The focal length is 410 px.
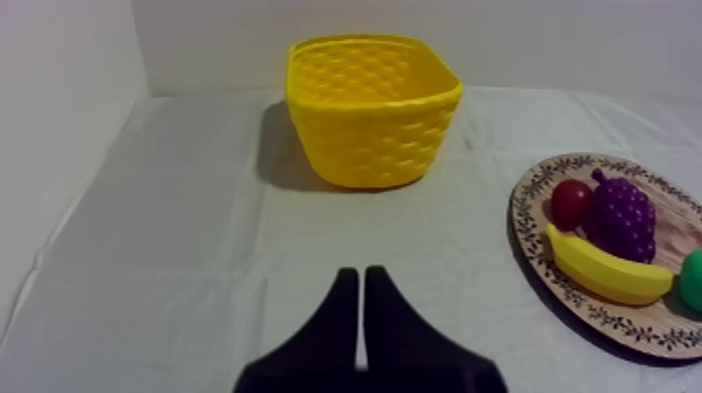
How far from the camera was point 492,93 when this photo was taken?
663mm

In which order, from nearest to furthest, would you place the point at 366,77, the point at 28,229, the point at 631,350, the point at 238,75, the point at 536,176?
the point at 631,350 → the point at 28,229 → the point at 536,176 → the point at 366,77 → the point at 238,75

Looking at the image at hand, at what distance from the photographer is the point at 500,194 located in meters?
0.45

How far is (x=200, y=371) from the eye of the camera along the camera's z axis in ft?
0.92

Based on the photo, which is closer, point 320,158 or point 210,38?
point 320,158

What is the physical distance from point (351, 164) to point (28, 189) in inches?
14.63

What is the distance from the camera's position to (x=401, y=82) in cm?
57.6

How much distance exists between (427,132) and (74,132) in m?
0.45

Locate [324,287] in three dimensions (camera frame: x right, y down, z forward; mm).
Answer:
(-23, 77, 349)

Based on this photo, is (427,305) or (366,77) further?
(366,77)

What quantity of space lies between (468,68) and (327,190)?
0.39 metres

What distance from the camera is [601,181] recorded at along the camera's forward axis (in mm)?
405

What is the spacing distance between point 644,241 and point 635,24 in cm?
53.8

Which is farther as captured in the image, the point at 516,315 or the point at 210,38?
the point at 210,38

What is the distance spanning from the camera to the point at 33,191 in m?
0.36

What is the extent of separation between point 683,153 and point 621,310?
446 millimetres

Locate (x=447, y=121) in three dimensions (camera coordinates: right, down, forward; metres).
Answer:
(0.106, -0.085, 0.427)

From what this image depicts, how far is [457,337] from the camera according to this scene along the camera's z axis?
1.004ft

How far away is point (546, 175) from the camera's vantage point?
46.2 centimetres

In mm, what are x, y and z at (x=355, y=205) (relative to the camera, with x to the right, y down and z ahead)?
(5, 6, 435)

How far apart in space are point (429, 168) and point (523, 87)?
34.4 cm

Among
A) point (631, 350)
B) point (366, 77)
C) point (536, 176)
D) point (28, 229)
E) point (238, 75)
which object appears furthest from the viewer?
point (238, 75)

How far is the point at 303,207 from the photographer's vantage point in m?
0.43
